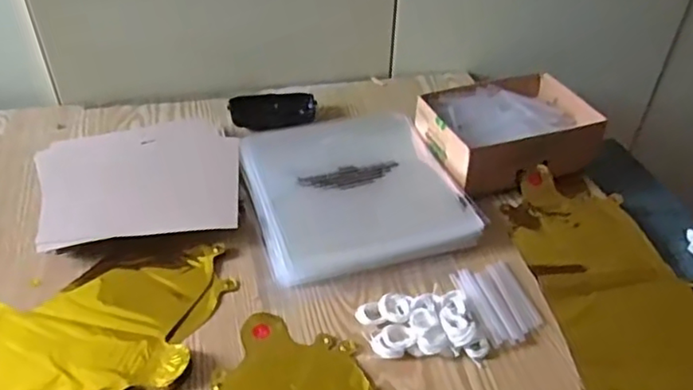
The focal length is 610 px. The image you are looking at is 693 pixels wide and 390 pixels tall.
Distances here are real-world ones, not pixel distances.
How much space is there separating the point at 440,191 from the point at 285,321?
0.752ft

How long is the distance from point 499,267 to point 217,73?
48.0 centimetres

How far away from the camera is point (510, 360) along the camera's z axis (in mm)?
531

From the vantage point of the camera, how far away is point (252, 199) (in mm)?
659

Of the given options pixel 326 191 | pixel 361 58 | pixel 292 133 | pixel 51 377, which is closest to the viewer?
pixel 51 377

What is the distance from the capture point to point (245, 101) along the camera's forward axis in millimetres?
813

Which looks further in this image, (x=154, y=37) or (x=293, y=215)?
(x=154, y=37)

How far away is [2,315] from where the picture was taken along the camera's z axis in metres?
0.554

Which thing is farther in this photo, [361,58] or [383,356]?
[361,58]

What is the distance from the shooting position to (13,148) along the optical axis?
2.451 feet

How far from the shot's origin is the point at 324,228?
62.5 centimetres

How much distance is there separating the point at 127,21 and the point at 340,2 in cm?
28.3

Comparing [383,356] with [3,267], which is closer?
[383,356]

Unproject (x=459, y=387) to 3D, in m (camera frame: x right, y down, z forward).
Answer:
(0.094, 0.161, 0.510)

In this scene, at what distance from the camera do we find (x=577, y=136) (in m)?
0.727

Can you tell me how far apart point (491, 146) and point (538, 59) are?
64.7 cm

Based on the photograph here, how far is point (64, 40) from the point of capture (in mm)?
758

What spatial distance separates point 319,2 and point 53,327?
535 mm

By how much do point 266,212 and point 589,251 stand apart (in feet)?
1.126

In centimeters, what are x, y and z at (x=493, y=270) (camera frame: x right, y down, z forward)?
(14.8, 7.6, 61.2)

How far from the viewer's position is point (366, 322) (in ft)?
1.813

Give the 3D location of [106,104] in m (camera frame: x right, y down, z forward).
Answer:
(-0.331, -0.125, 0.840)

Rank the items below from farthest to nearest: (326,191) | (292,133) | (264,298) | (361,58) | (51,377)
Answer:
(361,58)
(292,133)
(326,191)
(264,298)
(51,377)
